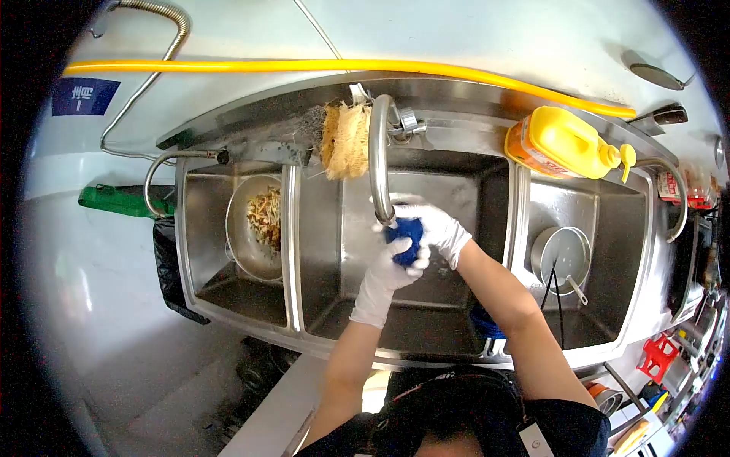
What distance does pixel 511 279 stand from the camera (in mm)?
322

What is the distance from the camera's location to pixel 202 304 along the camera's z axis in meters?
0.698

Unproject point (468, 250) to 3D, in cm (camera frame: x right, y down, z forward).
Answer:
(15.0, 1.7, 37.4)

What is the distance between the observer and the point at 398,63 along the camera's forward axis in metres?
0.282

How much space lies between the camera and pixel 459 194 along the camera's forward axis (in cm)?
70.3

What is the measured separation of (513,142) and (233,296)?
3.138 ft

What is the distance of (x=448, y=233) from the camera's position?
1.287 feet

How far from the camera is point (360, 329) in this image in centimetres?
37.6

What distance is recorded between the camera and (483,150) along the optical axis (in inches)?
16.19

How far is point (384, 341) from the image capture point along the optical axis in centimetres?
54.5

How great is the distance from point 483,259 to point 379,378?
0.940m

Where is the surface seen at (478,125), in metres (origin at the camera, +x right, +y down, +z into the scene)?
(0.199, -0.230, 0.398)

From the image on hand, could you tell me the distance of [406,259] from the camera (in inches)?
14.78

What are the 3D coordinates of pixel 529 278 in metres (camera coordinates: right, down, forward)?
(0.516, 0.130, 0.679)
